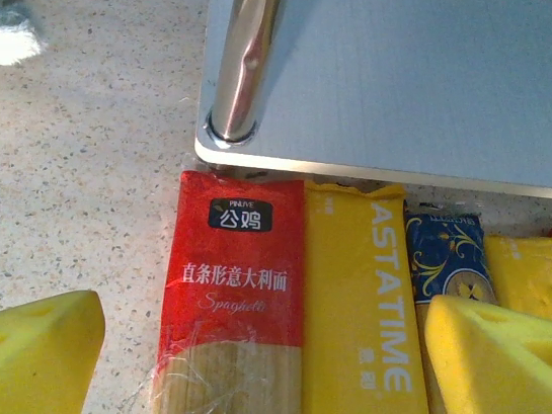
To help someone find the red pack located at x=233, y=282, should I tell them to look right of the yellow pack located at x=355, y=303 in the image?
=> No.
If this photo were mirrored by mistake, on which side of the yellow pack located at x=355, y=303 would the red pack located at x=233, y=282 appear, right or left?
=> Right.
